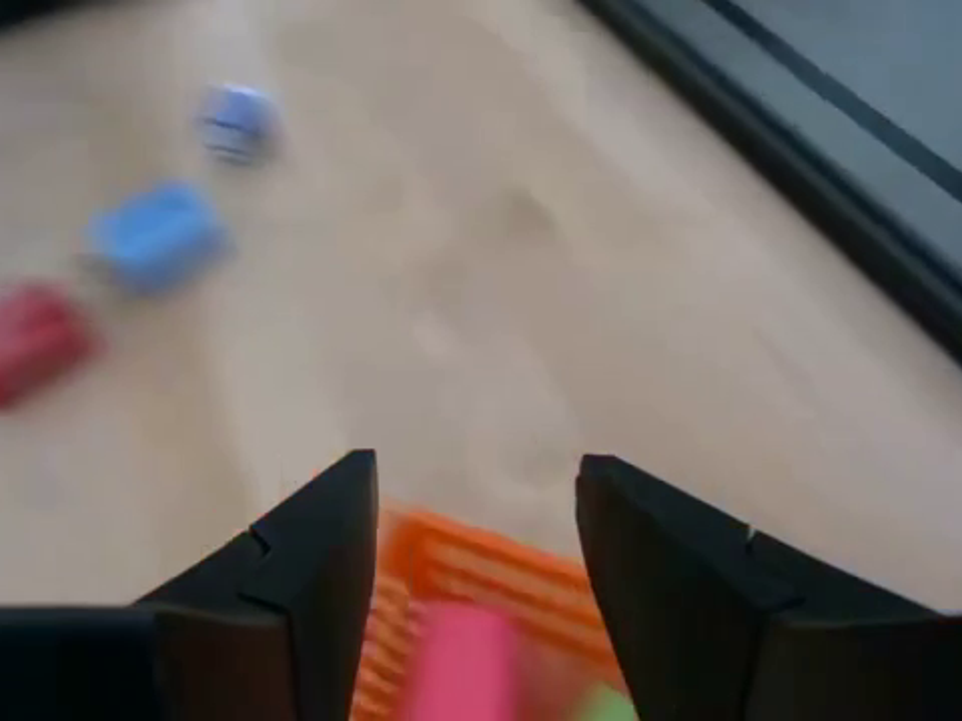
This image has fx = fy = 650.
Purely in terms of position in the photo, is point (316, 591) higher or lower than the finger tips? lower
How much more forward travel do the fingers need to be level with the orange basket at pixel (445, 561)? 8.4 centimetres
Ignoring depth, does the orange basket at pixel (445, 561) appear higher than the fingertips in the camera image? no
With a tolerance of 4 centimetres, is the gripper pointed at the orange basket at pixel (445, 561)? no
